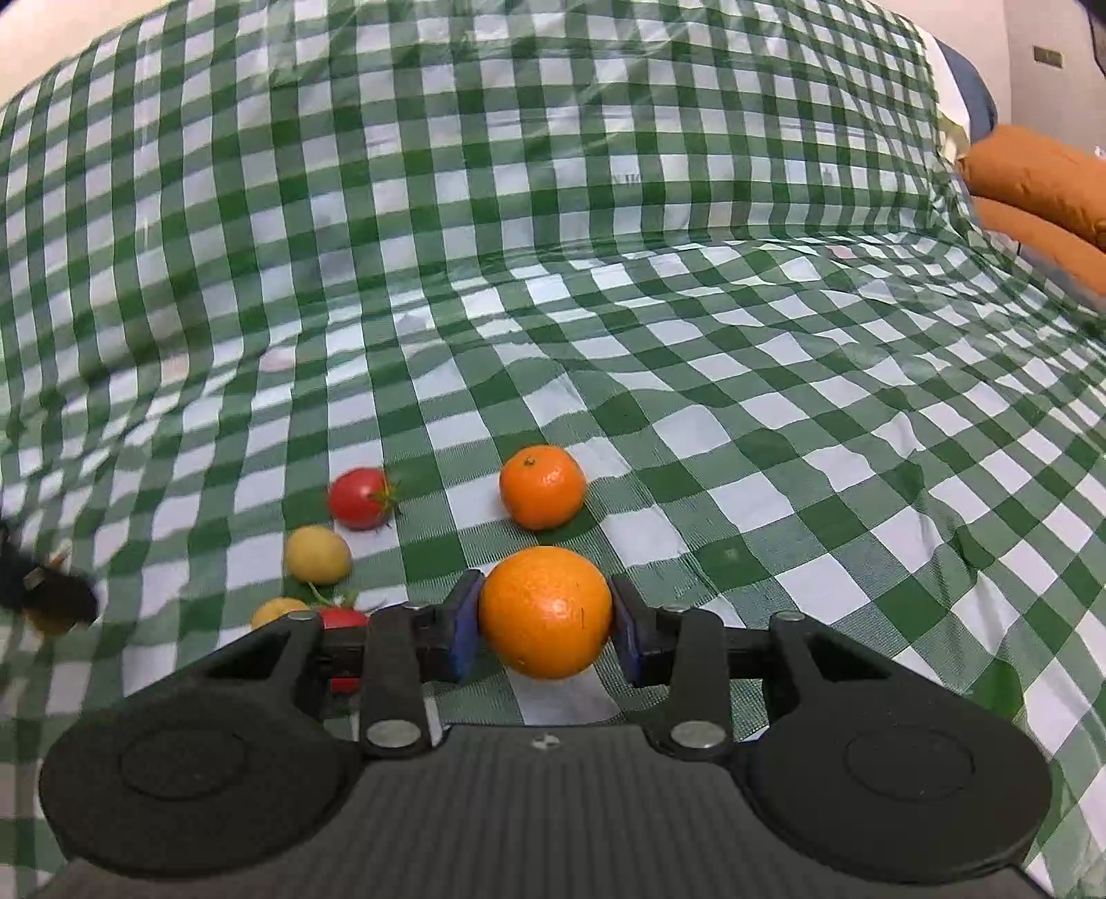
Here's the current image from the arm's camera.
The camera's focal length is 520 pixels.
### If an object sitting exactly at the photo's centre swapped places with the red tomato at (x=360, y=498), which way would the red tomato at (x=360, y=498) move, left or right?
Right

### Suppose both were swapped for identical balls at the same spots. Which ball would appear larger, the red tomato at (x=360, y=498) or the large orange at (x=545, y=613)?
The large orange

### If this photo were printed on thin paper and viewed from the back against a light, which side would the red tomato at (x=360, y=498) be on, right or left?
Right

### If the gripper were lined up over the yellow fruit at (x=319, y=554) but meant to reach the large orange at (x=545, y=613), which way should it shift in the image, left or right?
Right

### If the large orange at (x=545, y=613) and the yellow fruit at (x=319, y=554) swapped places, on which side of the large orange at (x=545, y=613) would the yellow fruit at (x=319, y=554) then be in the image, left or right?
Right

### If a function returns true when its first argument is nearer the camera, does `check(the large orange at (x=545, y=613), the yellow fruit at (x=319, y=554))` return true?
Yes

